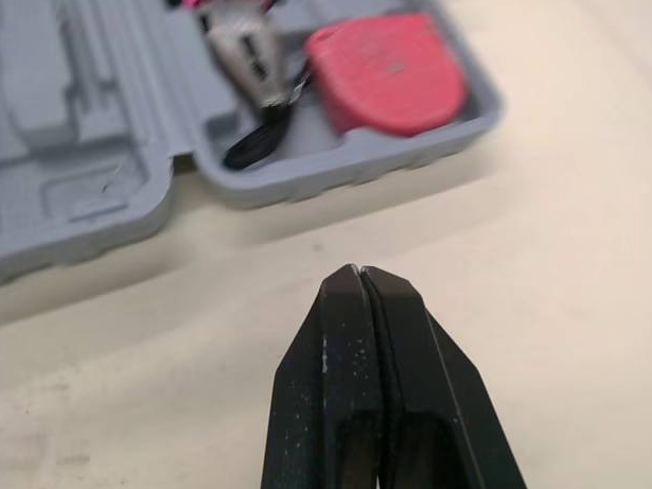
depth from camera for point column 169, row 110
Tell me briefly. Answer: The estimated depth of point column 169, row 110 from the camera is 13.4 centimeters.
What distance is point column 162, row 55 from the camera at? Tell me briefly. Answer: Point column 162, row 55 sits 14.3 centimeters from the camera.
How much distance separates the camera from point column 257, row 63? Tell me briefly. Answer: Along the camera's viewing axis, point column 257, row 63 is 15.2 centimeters out.
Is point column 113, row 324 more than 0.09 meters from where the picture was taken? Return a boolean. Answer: true
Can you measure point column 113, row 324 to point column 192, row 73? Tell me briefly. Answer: Going straight from point column 113, row 324 to point column 192, row 73 covers 8.8 centimeters.
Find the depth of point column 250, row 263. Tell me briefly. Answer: Looking through the camera, point column 250, row 263 is about 14.1 centimeters away.
